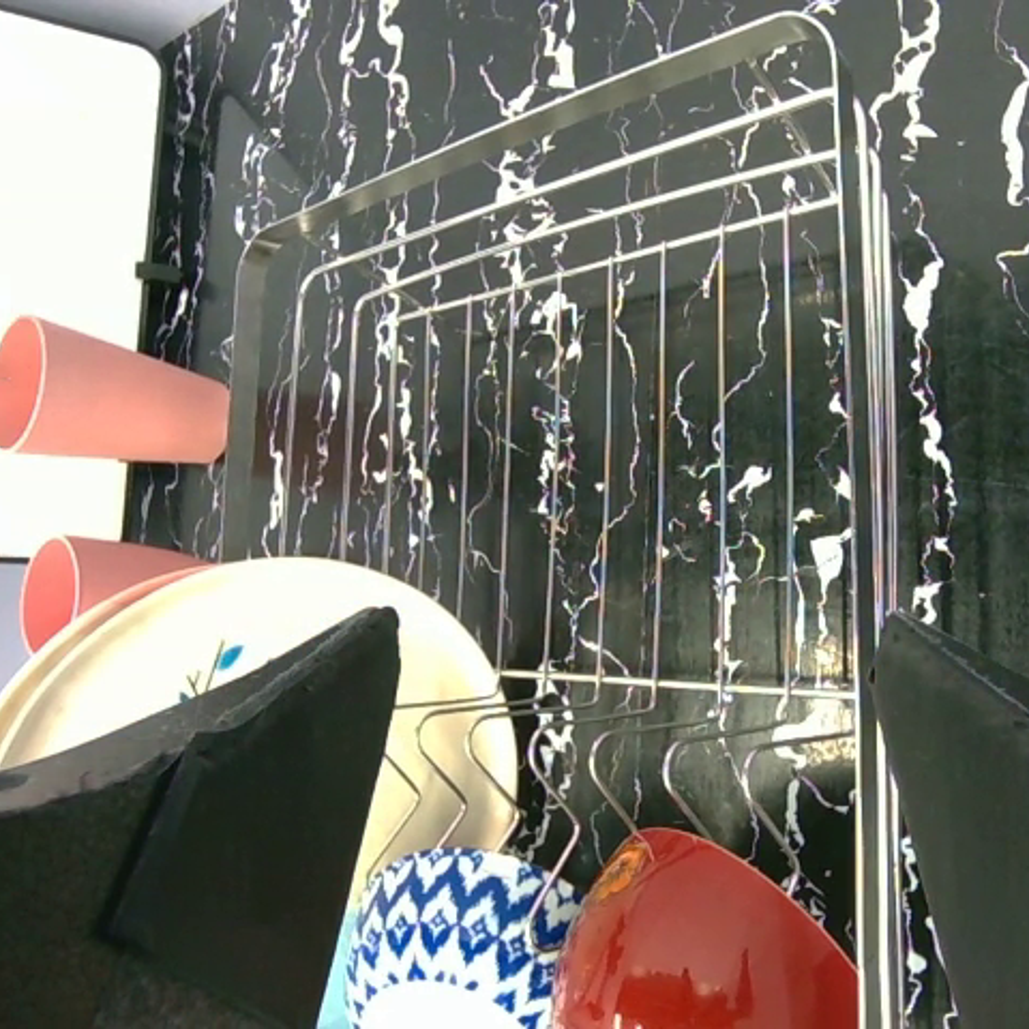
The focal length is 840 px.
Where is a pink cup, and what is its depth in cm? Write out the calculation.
Location: (73, 395)
Opposite edges: (104, 455), (112, 346)
Size in the image = sqrt((112 - 104)^2 + (455 - 346)^2) = 109 px
True size ≈ 7.0 cm
Distance from the camera = focal length * true size / size in the image = 840 * 7.0 / 109 = 53.9 cm
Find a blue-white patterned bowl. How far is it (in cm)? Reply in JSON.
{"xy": [444, 955], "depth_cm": 29.4}
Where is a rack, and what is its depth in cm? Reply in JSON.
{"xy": [582, 401], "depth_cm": 42.3}
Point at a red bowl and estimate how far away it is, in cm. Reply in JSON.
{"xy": [687, 942], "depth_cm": 25.0}
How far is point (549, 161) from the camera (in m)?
0.451
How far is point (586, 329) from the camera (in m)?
0.426
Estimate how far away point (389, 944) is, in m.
0.302
